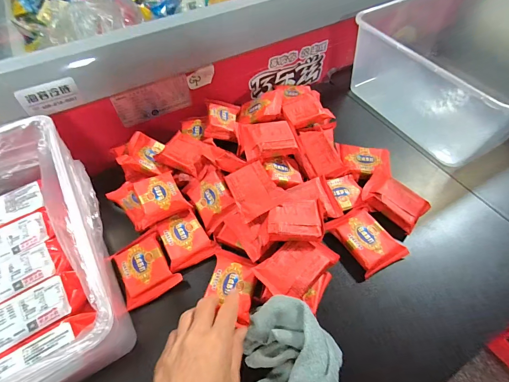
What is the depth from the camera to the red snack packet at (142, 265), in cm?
38.0
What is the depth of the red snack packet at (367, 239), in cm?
39.6
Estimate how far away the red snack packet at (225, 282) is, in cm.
36.0
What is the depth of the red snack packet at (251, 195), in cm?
39.5
